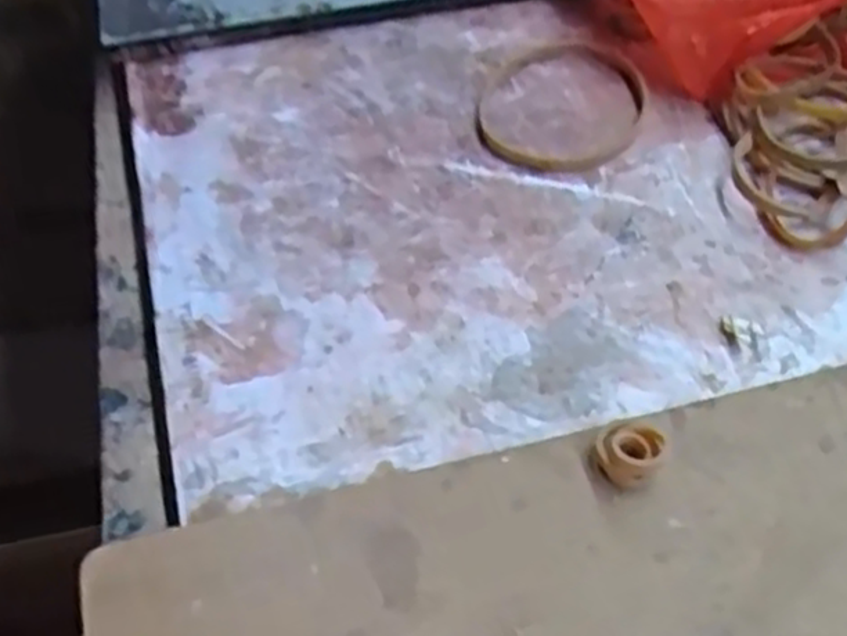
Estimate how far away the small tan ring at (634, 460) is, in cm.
30.8
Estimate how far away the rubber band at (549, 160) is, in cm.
38.5
